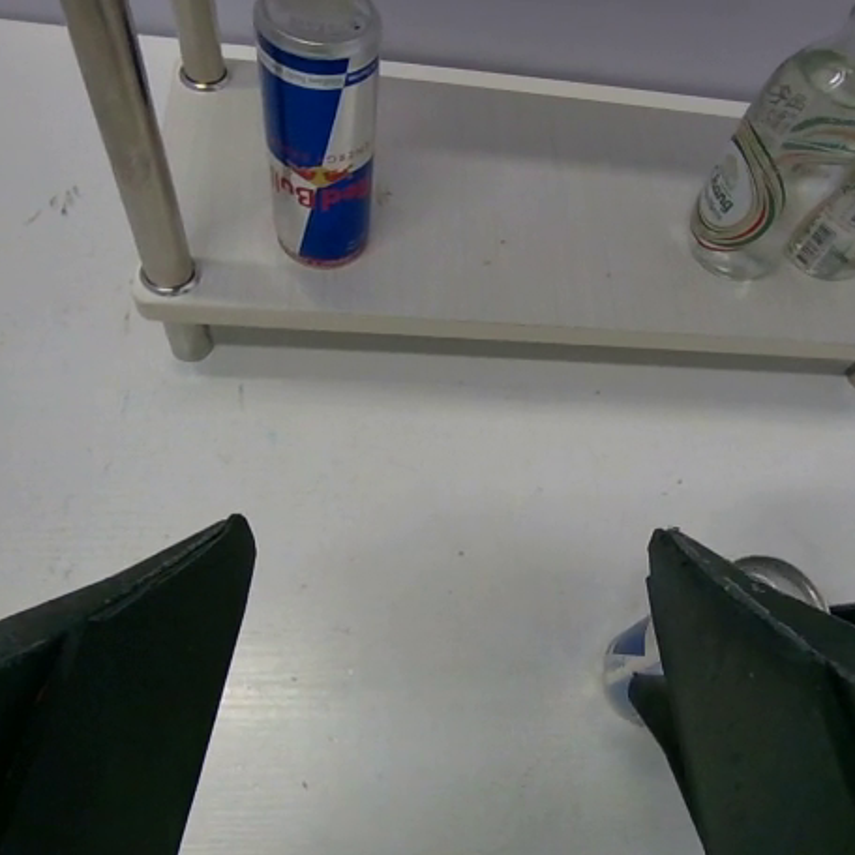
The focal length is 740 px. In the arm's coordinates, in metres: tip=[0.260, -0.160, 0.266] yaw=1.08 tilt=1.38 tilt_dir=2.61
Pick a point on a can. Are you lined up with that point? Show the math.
Can: at (319, 45)
Spot straight below the gripper: (361, 723)
Offset right in the image ~ -0.052 m
Offset up in the image ~ 0.231 m
Image right, in the arm's axes = (cos(yaw), sin(yaw)) = (cos(1.08), sin(1.08)) = (0.471, 0.882)
Image up, in the arm's axes = (-sin(yaw), cos(yaw)) = (-0.882, 0.471)
Move = offset right * image right + offset up * image up = -0.052 * (0.471, 0.882) + 0.231 * (-0.882, 0.471) = (-0.228, 0.063) m
New position = tip + move = (0.260, -0.160) + (-0.228, 0.063) = (0.032, -0.097) m
Distance to move = sqrt((-0.228)**2 + 0.063**2) = 0.237 m
Lined up (within 0.02 m)? 0.237 >= 0.02, so no
